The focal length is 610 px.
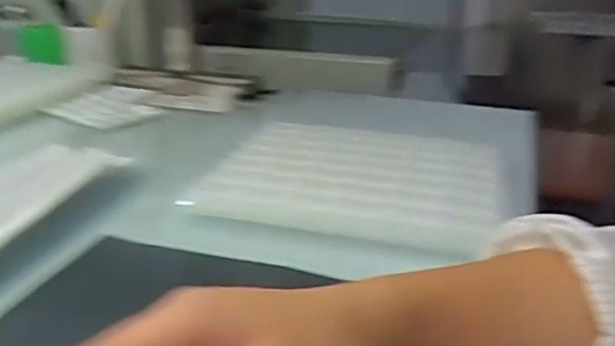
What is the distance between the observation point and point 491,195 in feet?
1.72

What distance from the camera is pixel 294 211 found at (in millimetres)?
512

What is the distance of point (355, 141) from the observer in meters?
0.66

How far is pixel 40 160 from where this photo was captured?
643 mm

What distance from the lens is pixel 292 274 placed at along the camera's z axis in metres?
0.45

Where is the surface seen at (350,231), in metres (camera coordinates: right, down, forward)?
(0.035, 0.047, 0.495)

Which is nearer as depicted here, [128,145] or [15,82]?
[128,145]

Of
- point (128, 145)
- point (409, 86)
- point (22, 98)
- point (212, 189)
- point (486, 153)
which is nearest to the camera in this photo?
point (212, 189)

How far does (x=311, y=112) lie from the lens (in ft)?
3.29

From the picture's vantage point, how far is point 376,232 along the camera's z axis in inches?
19.23

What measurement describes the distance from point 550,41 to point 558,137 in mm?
334

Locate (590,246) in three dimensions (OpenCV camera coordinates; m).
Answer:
(0.160, 0.041, 0.346)

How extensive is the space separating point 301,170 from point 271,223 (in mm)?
82

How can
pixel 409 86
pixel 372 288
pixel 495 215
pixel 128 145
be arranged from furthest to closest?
1. pixel 409 86
2. pixel 128 145
3. pixel 495 215
4. pixel 372 288

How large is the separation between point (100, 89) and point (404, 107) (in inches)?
19.70

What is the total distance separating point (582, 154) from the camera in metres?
1.55

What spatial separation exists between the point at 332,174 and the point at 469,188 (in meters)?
0.12

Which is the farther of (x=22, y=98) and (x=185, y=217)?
(x=22, y=98)

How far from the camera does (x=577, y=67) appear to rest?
132.4 centimetres

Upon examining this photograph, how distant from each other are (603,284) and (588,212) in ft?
3.13

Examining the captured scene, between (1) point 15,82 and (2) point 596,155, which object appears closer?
(1) point 15,82

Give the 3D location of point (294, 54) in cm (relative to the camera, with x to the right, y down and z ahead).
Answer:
(-2.5, -23.1, 119.6)

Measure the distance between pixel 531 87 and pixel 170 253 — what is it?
3.371 ft
